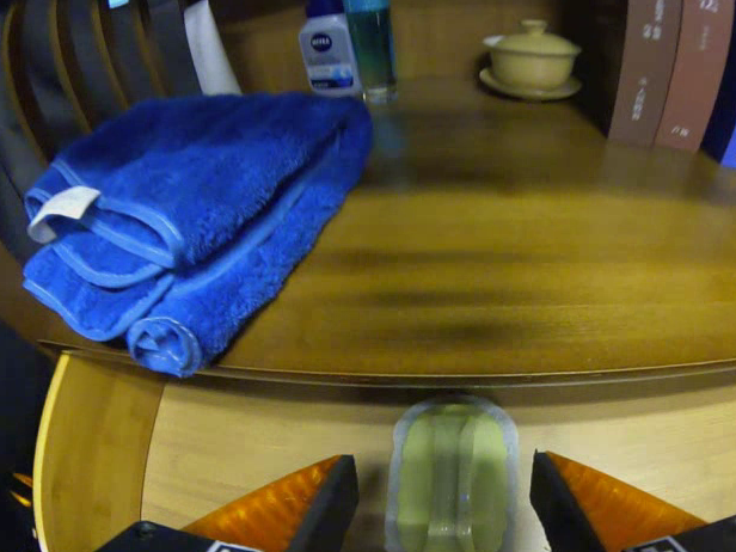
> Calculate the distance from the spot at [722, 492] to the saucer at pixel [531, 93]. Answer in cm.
A straight line from the spot at [722, 492] to the saucer at pixel [531, 93] would be 36.8 cm long.
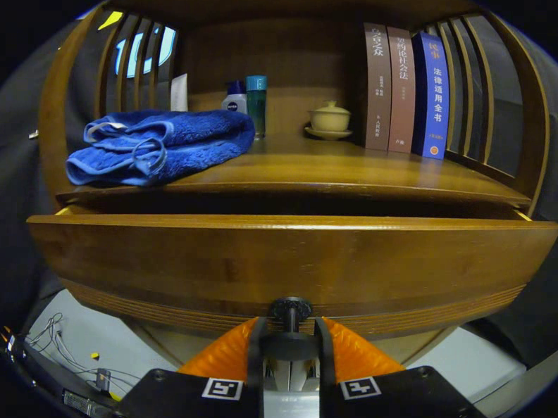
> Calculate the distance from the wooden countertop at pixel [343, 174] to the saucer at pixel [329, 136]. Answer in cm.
A straight line from the wooden countertop at pixel [343, 174] to the saucer at pixel [329, 136] would be 23.3 cm long.
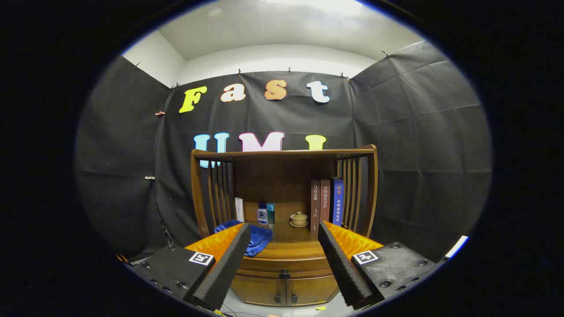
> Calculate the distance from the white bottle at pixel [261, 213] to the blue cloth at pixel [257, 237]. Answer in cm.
A straight line from the white bottle at pixel [261, 213] to the blue cloth at pixel [257, 237] would be 22.1 cm long.
